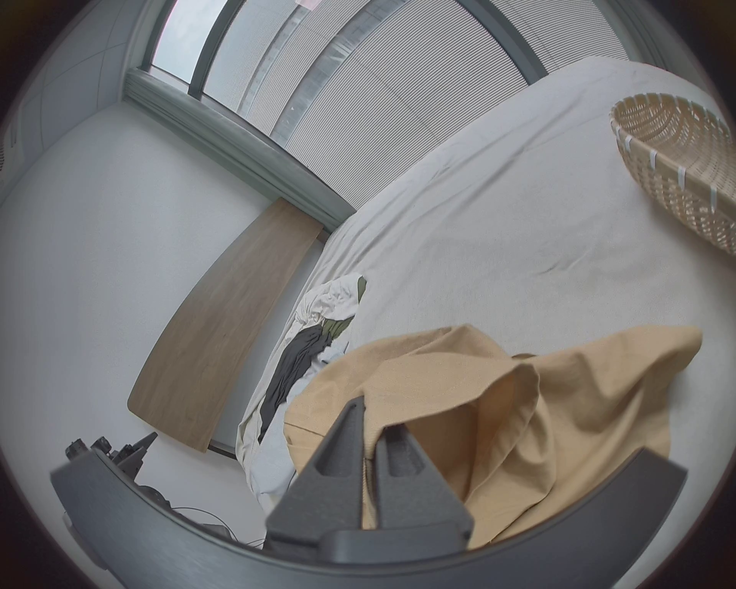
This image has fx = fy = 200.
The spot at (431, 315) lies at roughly 291 mm from the camera.
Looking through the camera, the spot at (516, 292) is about 198 mm away.
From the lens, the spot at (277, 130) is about 1009 mm away.
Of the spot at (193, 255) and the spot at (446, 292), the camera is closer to the spot at (446, 292).
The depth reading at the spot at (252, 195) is 1211 mm.
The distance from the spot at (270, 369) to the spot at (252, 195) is 1195 mm.
